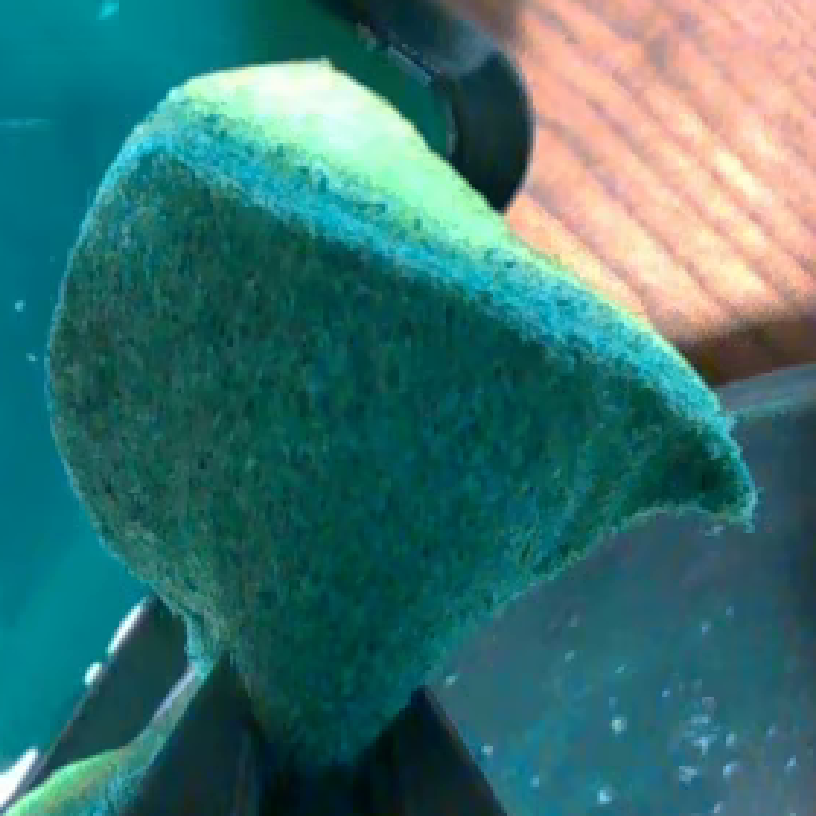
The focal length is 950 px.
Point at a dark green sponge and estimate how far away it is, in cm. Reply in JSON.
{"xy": [374, 418], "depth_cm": 7.4}
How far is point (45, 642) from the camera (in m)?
0.260
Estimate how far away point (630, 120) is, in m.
0.261
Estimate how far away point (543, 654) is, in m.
0.289
